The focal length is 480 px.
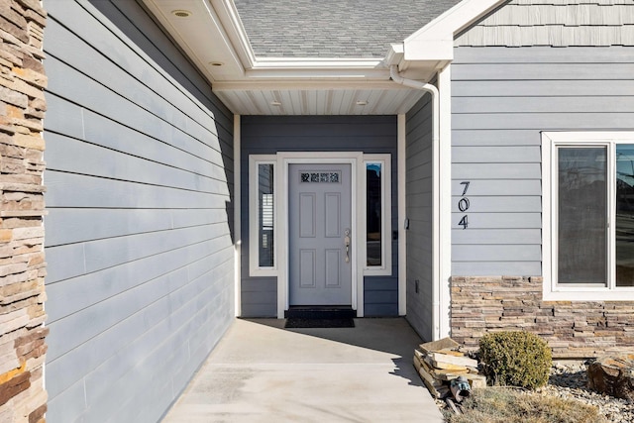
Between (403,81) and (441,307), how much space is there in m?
2.03

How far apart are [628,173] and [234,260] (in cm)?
414

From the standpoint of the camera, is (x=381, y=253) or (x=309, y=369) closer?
(x=309, y=369)

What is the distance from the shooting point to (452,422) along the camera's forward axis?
3.02 m

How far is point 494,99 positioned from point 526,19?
717 millimetres

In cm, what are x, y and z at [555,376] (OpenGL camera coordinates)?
(193, -134, -385)

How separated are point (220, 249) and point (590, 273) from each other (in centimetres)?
347

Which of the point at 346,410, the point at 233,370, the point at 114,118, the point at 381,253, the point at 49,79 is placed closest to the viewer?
the point at 49,79

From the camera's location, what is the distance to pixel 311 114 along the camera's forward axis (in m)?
5.77

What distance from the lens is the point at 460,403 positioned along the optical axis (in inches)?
131

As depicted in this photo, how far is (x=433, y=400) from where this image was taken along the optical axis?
3.40m

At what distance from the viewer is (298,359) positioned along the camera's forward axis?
4.30 metres

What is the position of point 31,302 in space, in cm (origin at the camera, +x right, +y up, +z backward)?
(-100, -32, -167)

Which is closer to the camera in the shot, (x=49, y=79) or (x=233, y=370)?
(x=49, y=79)

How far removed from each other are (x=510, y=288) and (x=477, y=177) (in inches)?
39.3

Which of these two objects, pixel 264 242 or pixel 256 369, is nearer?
pixel 256 369

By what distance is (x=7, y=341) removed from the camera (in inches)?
61.7

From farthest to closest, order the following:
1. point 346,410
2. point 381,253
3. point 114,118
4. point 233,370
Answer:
point 381,253 > point 233,370 > point 346,410 > point 114,118

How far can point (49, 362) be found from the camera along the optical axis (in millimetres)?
1793

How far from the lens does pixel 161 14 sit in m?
2.98

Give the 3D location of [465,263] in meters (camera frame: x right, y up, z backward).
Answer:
(1.28, -0.45, -4.12)

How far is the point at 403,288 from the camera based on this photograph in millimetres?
5809

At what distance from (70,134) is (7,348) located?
86cm
